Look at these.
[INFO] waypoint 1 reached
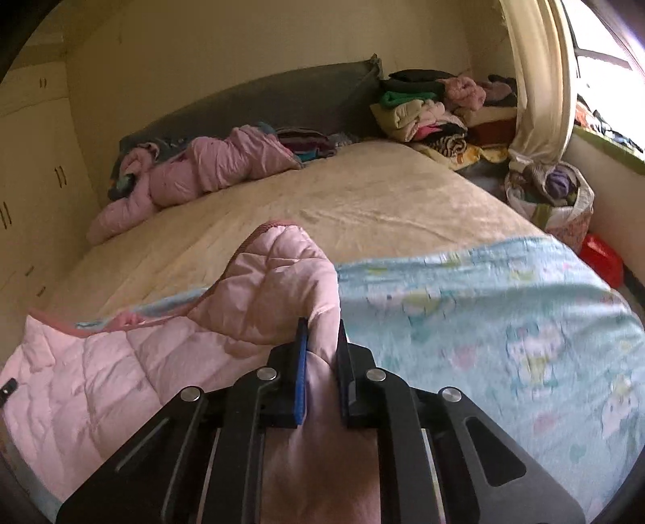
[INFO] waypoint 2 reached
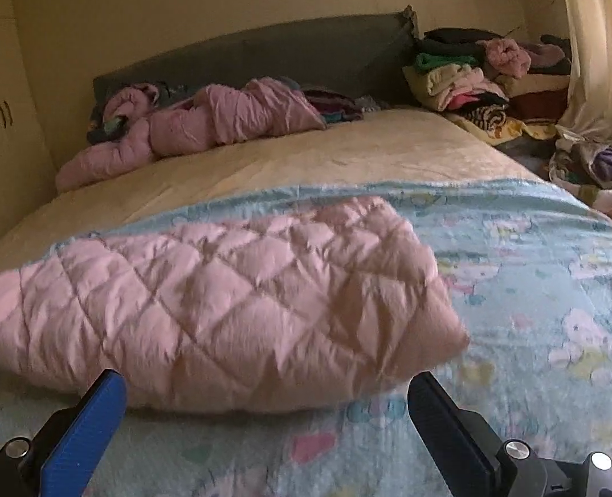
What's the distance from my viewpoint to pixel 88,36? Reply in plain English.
Somewhere near 1850 mm.
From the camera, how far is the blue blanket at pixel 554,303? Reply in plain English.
Roughly 325 mm from the viewpoint.
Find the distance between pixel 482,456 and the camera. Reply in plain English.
63 mm from the camera.
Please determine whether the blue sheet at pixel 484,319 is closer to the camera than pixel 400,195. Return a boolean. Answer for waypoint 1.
True
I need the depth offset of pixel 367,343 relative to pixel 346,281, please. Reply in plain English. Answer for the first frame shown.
Approximately -69 mm.
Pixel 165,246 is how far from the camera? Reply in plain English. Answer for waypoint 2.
Pixel 165,246 sits about 401 mm away.
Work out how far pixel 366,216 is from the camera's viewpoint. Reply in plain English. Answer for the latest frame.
That's 417 mm.
